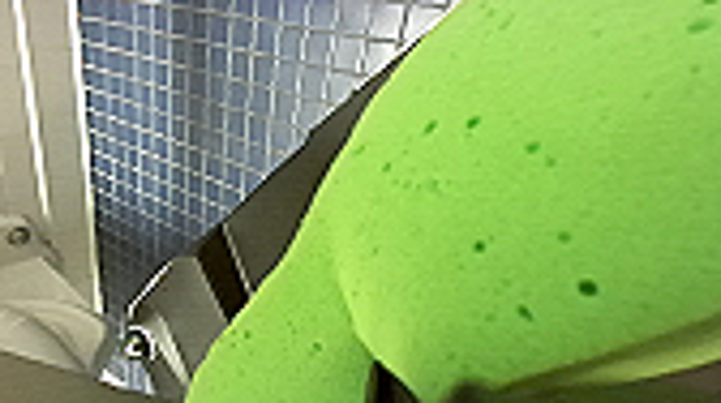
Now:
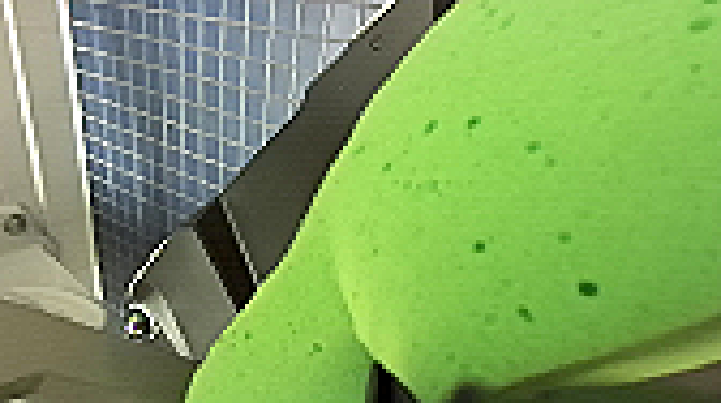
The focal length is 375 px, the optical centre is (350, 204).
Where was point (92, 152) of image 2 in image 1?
[95, 165]
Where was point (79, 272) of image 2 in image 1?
[79, 284]
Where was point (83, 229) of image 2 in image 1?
[85, 241]
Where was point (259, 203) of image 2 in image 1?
[260, 232]
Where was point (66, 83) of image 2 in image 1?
[75, 99]
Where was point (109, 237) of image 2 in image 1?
[111, 250]
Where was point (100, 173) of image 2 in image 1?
[104, 186]
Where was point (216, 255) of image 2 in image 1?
[216, 281]
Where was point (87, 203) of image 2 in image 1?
[91, 216]
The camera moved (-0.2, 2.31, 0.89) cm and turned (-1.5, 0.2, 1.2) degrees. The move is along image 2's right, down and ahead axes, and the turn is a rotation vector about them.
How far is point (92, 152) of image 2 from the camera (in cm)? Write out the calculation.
Same point in image 1: (95, 165)
Lens distortion: small
Without the rotation = (95, 165) rotated by (1.5, -0.2, -1.2) degrees = (91, 160)
Disparity in y = 160 − 152 = 8 px, too small to triangulate
Depth ≈ 95.2 cm
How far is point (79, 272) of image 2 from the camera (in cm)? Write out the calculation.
Same point in image 1: (79, 284)
Lens distortion: small
Without the rotation = (79, 284) rotated by (1.5, -0.2, -1.2) degrees = (80, 280)
Disparity in y = 280 − 272 = 8 px, too small to triangulate
Depth ≈ 107.0 cm
